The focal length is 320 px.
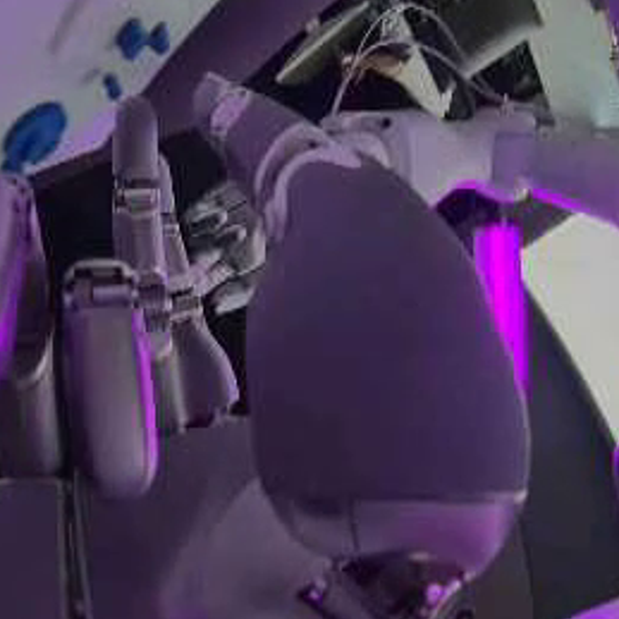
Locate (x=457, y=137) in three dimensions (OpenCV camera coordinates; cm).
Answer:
(21.2, -17.7, 39.8)

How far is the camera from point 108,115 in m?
0.29

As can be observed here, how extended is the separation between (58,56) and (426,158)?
0.39 meters

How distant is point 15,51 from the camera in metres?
0.10

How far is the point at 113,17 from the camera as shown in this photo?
0.499 ft

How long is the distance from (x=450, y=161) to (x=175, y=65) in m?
0.37

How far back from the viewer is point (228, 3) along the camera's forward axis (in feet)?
0.88

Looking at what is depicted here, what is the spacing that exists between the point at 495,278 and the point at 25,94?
37.18 inches

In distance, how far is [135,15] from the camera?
0.550ft

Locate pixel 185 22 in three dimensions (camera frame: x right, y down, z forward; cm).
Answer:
(-11.3, -22.2, 23.9)

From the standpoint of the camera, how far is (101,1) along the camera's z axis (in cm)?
13.0

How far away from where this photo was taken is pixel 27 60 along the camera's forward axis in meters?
0.12

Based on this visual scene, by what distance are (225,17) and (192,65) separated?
0.286ft

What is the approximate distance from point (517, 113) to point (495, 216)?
426 mm

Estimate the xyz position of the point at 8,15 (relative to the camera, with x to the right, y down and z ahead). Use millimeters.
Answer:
(-148, -115, 81)

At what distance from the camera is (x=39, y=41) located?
0.378 feet

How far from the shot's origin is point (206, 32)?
29.7 centimetres
